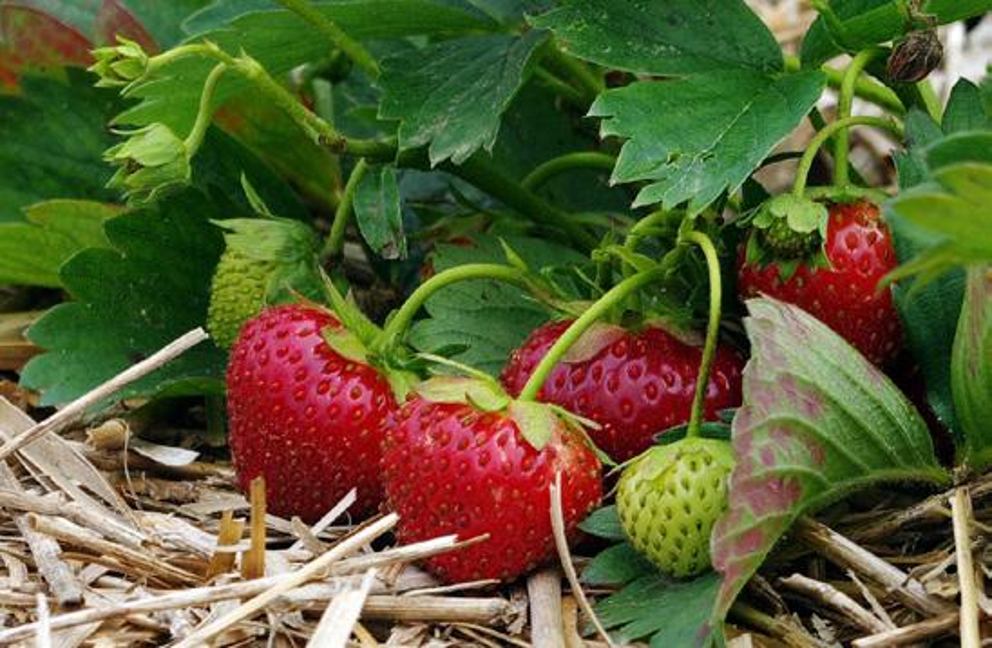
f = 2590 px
What's the camera's distance to the unripe green strawberry at pixel (676, 502)? (Unit: millimeters)
Answer:
401 millimeters
How far does the green stem at pixel (281, 100) lie from the point of view of this shot? (Unit: millimeters)
Answer:
455 millimeters
which is deeper pixel (91, 232) or the ripe red strawberry at pixel (627, 382)
Answer:
pixel (91, 232)
Give an estimate of the distance between pixel (648, 467) and the green leaf at pixel (806, 437). (Unit: millimeters)
Answer:
25 millimeters
If I'm looking through this camera, how far away is the green leaf at pixel (806, 437)? (Unit: millimeters)
Answer:
395 millimeters
